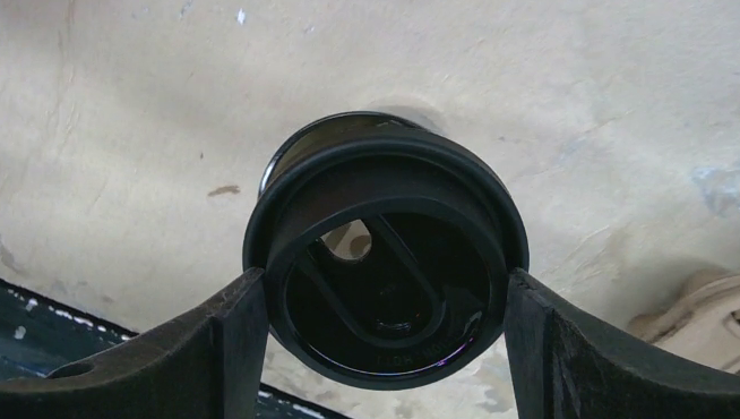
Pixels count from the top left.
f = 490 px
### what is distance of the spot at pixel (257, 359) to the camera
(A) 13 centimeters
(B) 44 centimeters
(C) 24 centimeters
A

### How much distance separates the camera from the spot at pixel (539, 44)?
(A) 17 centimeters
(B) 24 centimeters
B

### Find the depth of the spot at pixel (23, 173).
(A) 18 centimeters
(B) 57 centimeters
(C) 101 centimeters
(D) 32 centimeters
D

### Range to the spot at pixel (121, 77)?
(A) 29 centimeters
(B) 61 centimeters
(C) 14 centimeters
A

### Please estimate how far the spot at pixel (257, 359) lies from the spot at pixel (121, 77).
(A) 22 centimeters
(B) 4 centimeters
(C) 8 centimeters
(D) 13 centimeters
A

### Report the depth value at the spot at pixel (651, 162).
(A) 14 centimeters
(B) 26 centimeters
B

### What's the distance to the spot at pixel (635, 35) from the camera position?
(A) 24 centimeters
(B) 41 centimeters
A

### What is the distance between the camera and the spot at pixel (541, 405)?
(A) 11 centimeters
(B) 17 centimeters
A

